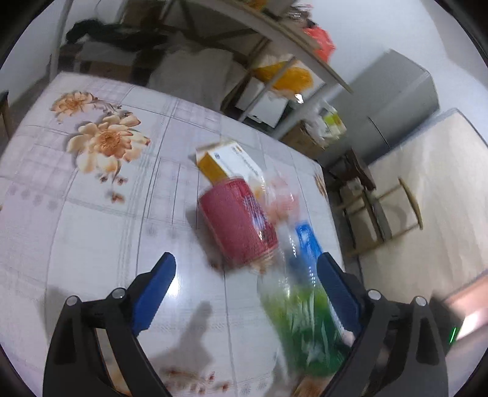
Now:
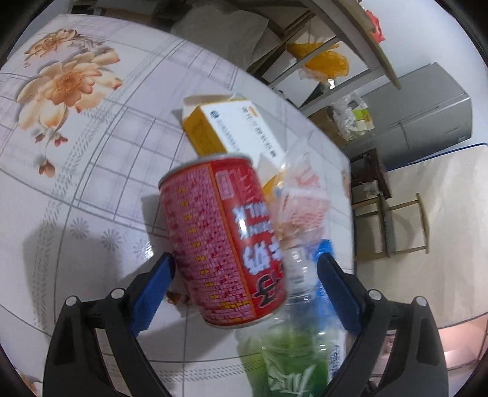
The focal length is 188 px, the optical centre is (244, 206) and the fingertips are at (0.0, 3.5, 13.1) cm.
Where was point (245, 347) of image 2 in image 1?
[266, 301]
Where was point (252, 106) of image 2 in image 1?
[237, 145]
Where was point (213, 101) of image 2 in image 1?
[213, 147]
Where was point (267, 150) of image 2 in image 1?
[252, 172]
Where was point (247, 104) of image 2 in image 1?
[234, 144]
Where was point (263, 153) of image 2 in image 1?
[250, 174]
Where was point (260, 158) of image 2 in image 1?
[248, 178]
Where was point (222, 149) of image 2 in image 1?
[226, 176]
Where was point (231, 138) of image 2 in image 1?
[230, 169]
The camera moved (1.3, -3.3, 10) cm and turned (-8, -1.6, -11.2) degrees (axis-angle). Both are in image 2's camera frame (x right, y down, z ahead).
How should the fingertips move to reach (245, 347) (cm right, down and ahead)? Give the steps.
Same point in image 1: (266, 301)
Lens distortion: too large to triangulate
Estimated depth ~ 13.8 cm
Right of the camera ~ 0.1 cm
Down from the camera ~ 13.2 cm
Offset = (right, down, depth) - fingertips = (0.1, 13.2, 13.8) - (0.0, 3.5, 13.1) = (0.1, 9.7, 0.7) cm
Between the fingers? no
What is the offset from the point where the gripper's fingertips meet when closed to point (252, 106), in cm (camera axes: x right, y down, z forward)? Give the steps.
Same point in image 1: (237, 145)
Lens distortion: too large to triangulate
Estimated depth ~ 18.0 cm
Right of the camera ~ 0.8 cm
Down from the camera ~ -10.6 cm
Offset = (right, down, depth) - fingertips = (0.8, -10.6, 18.0) - (0.0, 3.5, 13.1) = (0.8, -14.1, 4.9) cm
Between the fingers? no
